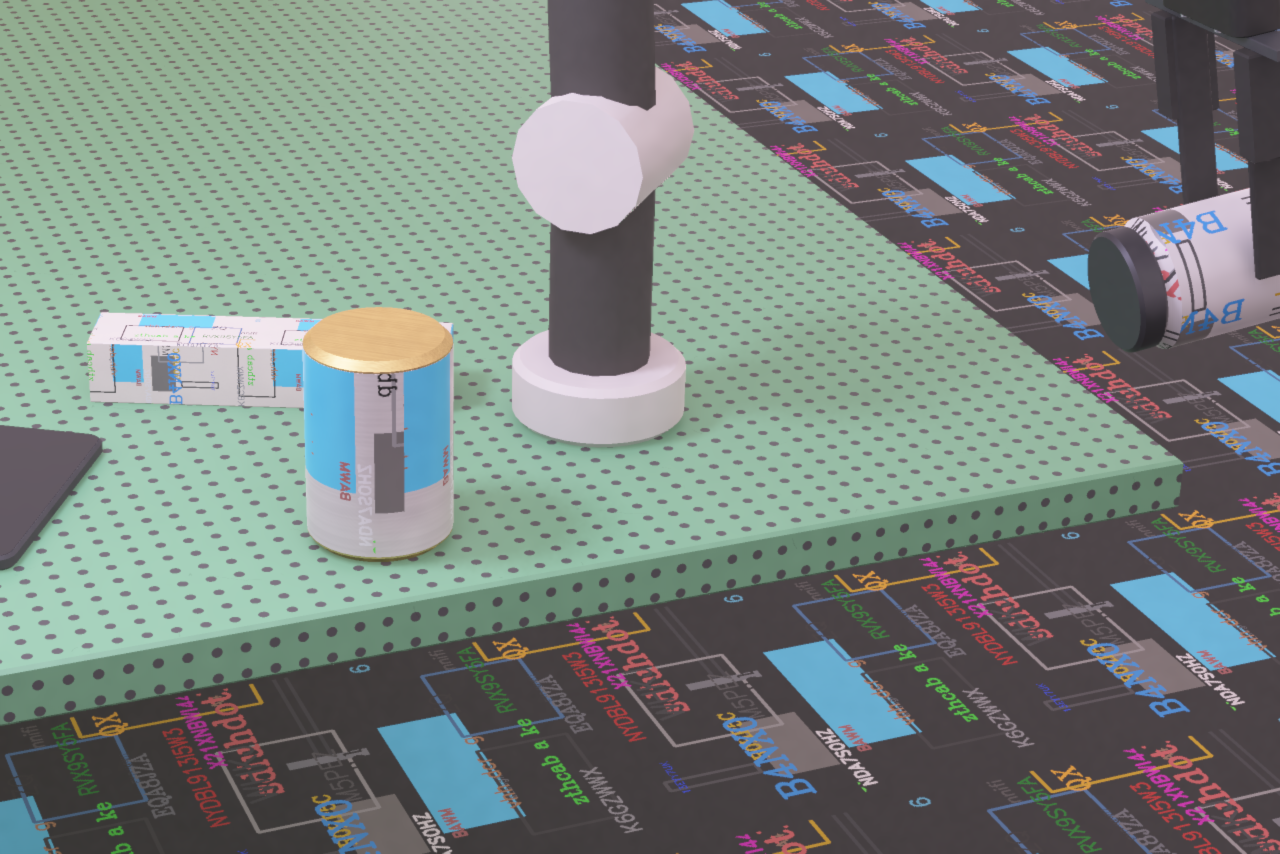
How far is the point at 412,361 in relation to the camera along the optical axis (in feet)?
4.419

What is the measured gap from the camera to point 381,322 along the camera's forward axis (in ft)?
4.542

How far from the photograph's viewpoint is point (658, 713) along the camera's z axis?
2540 mm

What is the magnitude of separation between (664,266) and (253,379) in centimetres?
31.9

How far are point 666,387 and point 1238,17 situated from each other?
382mm

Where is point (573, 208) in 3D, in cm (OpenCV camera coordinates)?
(-3.5, -11.5, 146.2)

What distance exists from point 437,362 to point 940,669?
4.433 ft

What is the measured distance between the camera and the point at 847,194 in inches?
147.66

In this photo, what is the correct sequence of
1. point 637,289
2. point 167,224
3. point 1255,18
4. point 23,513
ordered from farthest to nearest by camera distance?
point 167,224 > point 637,289 > point 23,513 > point 1255,18

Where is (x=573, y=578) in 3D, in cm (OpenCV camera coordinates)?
(-3.3, 7.6, 139.1)

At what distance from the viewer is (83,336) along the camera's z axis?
5.338 ft

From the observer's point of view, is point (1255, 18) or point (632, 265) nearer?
point (1255, 18)

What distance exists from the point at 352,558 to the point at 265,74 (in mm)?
760

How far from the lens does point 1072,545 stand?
9.379 feet

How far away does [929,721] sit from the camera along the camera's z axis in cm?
254.1

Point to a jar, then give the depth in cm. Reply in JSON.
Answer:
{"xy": [1180, 275], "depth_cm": 134.3}

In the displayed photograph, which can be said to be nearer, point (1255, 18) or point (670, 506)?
point (1255, 18)

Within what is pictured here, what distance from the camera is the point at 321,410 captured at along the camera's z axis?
1360 millimetres
